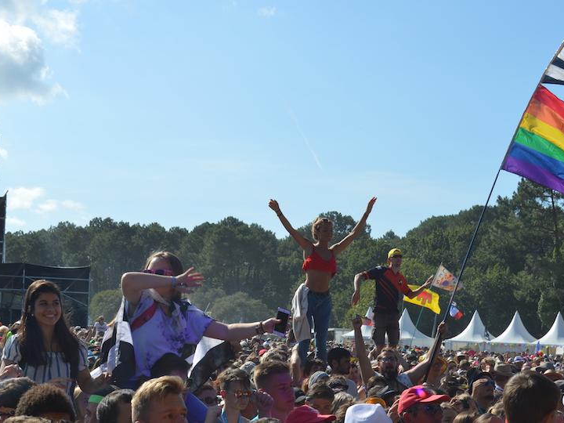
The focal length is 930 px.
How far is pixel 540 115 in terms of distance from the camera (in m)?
9.78

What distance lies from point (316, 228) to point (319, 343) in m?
1.26

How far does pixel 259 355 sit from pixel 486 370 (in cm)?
267

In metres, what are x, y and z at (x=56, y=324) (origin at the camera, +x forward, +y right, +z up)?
(5.86, -1.44, -0.72)

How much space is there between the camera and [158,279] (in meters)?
5.42

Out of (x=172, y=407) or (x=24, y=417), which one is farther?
(x=172, y=407)

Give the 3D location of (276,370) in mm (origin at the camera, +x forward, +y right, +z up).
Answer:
(5834, -33, -1004)

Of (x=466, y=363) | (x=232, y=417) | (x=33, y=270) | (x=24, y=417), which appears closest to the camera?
(x=24, y=417)

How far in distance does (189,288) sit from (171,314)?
0.28 meters

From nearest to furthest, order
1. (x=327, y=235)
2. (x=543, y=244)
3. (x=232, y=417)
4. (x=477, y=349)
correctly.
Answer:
(x=232, y=417) → (x=327, y=235) → (x=477, y=349) → (x=543, y=244)

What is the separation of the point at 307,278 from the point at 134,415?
18.3 feet

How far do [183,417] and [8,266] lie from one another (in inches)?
1194

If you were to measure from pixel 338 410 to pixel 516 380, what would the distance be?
1.46m

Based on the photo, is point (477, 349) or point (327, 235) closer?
point (327, 235)

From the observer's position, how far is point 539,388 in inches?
176

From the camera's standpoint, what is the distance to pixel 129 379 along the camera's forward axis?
5.60 meters

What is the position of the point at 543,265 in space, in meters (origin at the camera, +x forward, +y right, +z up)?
(69.59, 19.31, -3.97)

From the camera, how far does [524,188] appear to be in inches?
2867

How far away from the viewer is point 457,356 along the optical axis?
44.4 feet

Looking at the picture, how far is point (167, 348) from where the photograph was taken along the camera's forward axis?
564 cm

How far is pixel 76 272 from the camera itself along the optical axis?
33.7m

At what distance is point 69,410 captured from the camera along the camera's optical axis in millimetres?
4147
